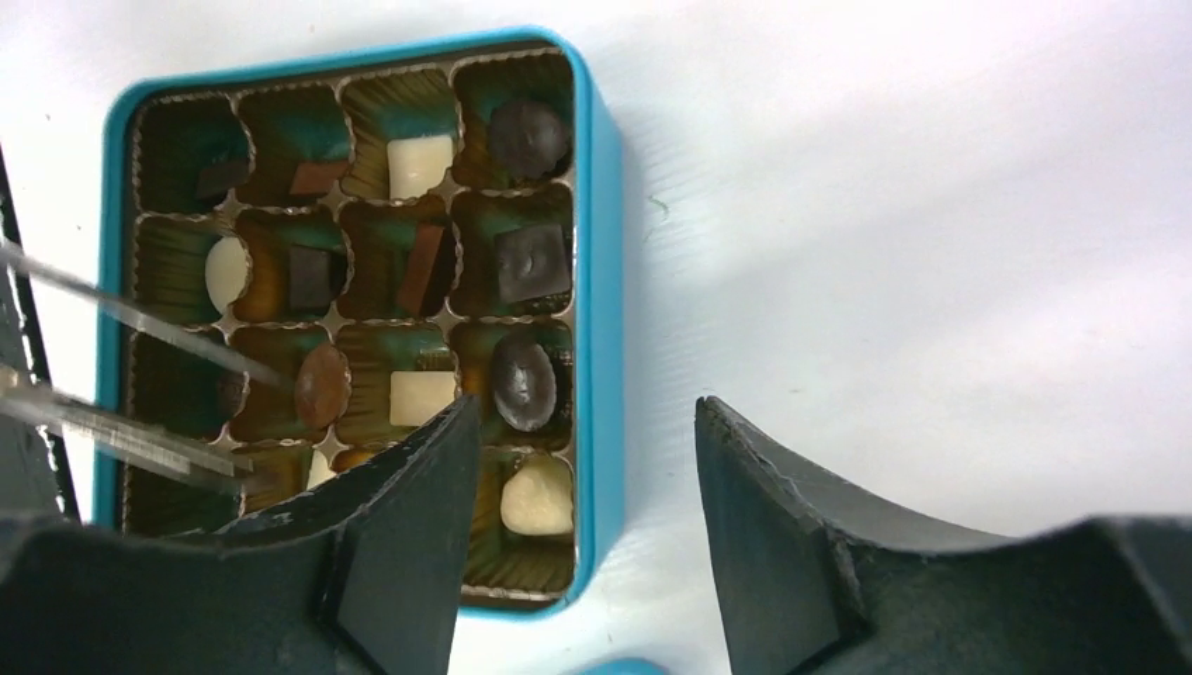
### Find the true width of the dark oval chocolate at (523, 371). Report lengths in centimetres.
About 2.3 cm, judging by the image.

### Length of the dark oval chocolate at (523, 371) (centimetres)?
Around 3.5 cm, longest side.

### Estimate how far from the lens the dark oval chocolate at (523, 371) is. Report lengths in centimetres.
It's about 21.1 cm away.

